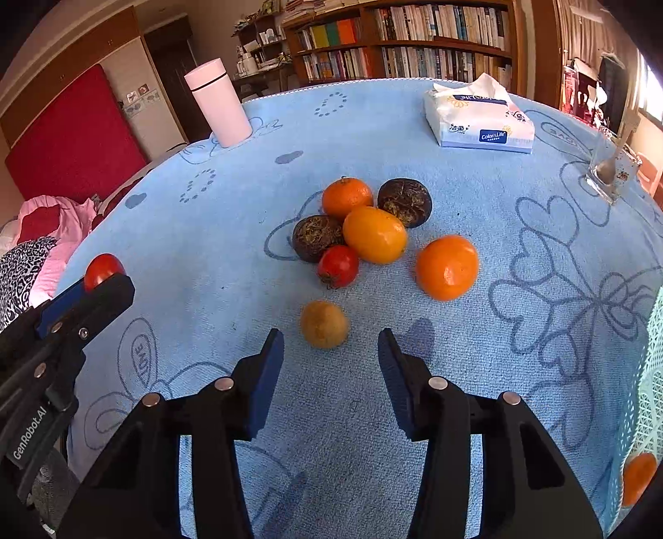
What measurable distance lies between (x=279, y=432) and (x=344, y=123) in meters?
0.36

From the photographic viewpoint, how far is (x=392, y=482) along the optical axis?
0.305 ft

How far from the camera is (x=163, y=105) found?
2315mm

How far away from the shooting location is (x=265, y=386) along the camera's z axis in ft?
0.28

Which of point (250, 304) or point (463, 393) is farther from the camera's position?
point (250, 304)

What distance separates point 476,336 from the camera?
127 millimetres

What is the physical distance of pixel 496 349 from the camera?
119 millimetres

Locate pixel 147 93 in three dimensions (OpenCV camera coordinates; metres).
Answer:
(-2.347, -2.313, 2.040)

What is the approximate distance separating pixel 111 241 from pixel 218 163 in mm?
185

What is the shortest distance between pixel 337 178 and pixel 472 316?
0.569 feet

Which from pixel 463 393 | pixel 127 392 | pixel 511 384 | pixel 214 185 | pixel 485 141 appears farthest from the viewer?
pixel 214 185

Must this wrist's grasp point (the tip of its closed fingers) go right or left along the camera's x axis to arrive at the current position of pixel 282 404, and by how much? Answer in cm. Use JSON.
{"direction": "left", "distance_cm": 2.7}

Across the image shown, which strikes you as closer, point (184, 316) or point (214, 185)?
point (184, 316)

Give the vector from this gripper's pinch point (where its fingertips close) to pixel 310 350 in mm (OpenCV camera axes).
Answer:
(-11, 10, 18)

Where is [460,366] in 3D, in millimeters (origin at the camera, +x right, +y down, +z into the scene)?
(73, 53, 121)

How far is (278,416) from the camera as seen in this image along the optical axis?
0.415 feet

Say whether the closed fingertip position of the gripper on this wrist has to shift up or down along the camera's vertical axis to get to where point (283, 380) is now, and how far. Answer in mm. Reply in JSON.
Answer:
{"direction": "down", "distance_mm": 28}

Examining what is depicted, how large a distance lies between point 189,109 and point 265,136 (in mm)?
4131

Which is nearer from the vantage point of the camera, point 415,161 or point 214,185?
point 415,161

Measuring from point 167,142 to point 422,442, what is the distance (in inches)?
149.59

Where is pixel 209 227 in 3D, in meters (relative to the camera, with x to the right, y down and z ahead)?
(-0.121, -0.045, 0.238)

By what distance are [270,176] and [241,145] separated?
5.83 inches

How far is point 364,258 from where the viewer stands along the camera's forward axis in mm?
164

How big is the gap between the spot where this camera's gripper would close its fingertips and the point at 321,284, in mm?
53

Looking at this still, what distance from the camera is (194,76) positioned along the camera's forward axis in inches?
10.16

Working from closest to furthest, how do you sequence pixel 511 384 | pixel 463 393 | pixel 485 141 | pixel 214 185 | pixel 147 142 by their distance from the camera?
pixel 463 393 < pixel 511 384 < pixel 485 141 < pixel 214 185 < pixel 147 142

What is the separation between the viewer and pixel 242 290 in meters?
0.18
